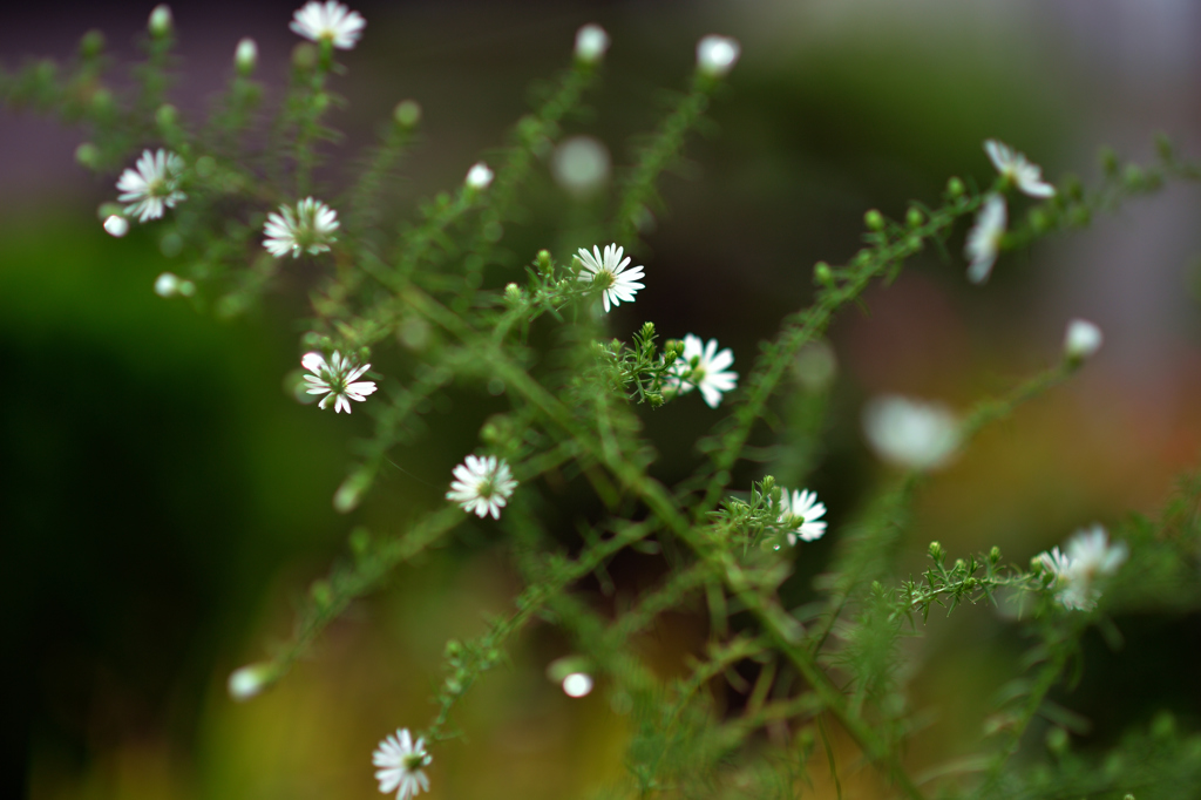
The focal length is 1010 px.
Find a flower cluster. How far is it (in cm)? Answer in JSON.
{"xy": [1083, 567], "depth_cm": 19.4}
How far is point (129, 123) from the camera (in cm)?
19.2
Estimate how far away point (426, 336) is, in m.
0.20
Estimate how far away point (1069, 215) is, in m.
0.19
